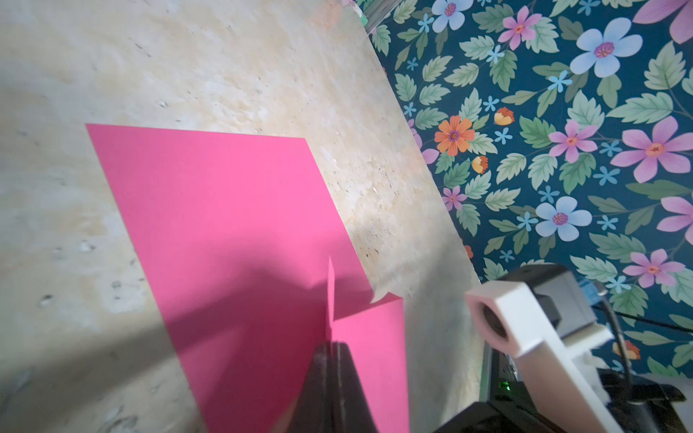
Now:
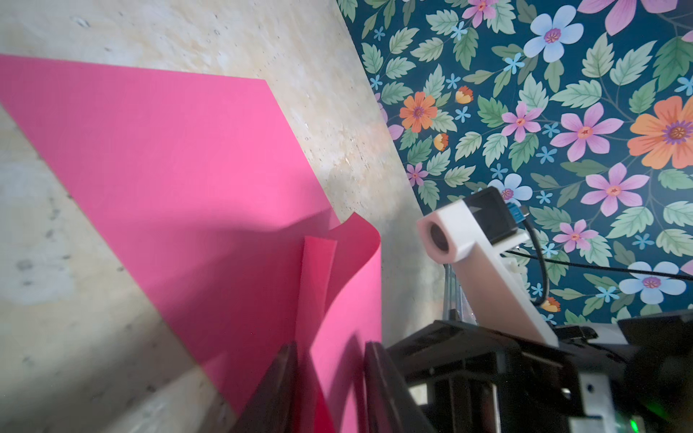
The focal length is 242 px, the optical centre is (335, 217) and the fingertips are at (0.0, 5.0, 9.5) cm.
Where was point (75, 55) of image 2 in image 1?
[156, 128]
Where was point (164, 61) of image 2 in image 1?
[217, 123]
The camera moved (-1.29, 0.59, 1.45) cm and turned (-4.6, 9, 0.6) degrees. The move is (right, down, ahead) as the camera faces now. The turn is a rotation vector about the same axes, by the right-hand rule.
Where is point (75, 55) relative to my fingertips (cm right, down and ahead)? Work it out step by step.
In image 1: (156, 128)
Lens distortion: small
Without the rotation = (156, 128) rotated by (4.6, -9, -0.6) degrees = (79, 92)
Disparity in y = 92 - 55 = 37 px
Pixels from centre = 92 - 217 = -125 px
Depth = (focal length × move down - pixels from centre × move ahead) / disparity = (242 × 0.59 - (-125) × 1.45) / 37 = (142.78 - (-181.25)) / 37 = 324.03 / 37 = 8.8 cm
Right of the camera ≈ -9.4 cm
Down from the camera ≈ -5.6 cm
Offset = (right, down, depth) - fingertips = (-9.4, -5.6, 8.8) - (0.0, 5.0, 9.5) = (-9.4, -10.6, -0.7) cm
Would the fingertips close on that exact spot? no
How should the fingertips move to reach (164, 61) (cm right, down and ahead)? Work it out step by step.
In image 1: (217, 123)
Lens distortion: small, but non-square pixels can throw off triangulation
Estimated depth ≈ 11.9 cm
Right of the camera ≈ -8.4 cm
Down from the camera ≈ -7.2 cm
Offset = (right, down, depth) - fingertips = (-8.4, -7.2, 11.9) - (0.0, 5.0, 9.5) = (-8.4, -12.2, 2.4) cm
Would the fingertips close on that exact spot? no
